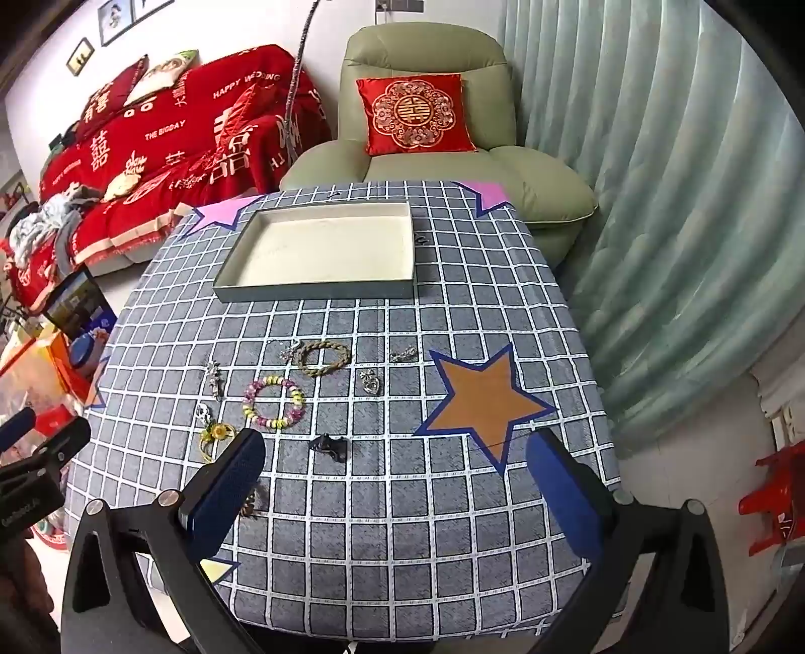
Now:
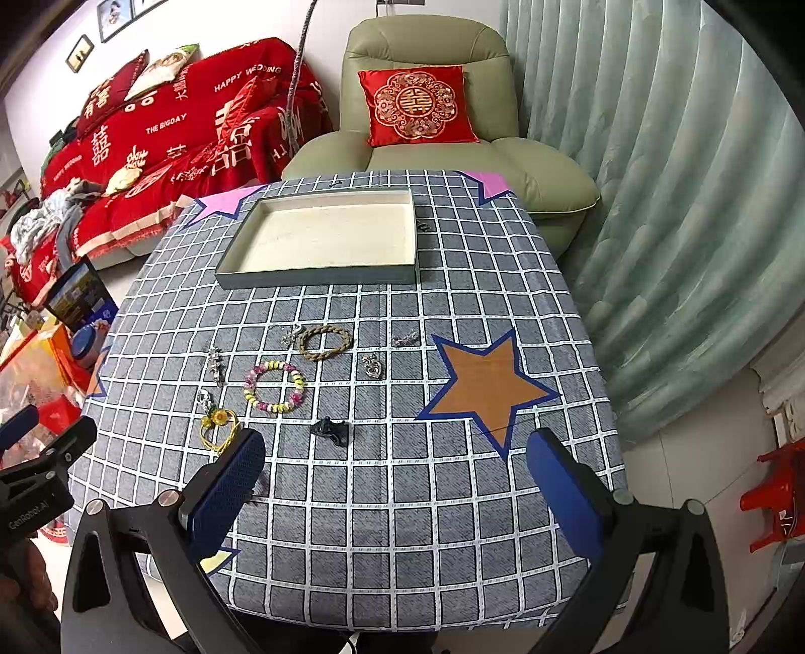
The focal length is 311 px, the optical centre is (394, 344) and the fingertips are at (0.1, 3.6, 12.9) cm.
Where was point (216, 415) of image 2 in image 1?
[215, 429]
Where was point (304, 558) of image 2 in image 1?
[303, 571]
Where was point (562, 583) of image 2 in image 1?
[558, 594]
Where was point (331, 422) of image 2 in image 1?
[329, 438]
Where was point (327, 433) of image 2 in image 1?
[325, 449]
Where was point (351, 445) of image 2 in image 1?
[349, 461]
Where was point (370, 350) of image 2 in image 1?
[368, 366]
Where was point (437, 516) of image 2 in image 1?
[435, 530]
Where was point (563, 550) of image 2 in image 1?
[560, 561]
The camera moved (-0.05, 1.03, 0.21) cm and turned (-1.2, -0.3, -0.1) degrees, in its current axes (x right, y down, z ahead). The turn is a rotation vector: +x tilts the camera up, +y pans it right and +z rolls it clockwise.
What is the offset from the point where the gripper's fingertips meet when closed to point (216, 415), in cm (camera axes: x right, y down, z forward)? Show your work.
In image 1: (215, 429)
Lens distortion: too large to triangulate
Depth: about 29.8 cm
Right of the camera: about -19.8 cm
Down from the camera: about 7.9 cm
From the fingertips = (right, down, depth) - fingertips = (-19.8, 7.9, 29.8) - (0.1, 3.6, 12.9) = (-19.9, 4.3, 16.9) cm
Between the fingers? no
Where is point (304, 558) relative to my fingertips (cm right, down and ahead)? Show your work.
In image 1: (303, 571)
Lens distortion: too large to triangulate
Depth: about 22.8 cm
Right of the camera: about -8.3 cm
Down from the camera: about 19.8 cm
From the fingertips = (right, down, depth) - fingertips = (-8.3, 19.8, 22.8) - (0.1, 3.6, 12.9) = (-8.4, 16.2, 9.9) cm
Between the fingers? no
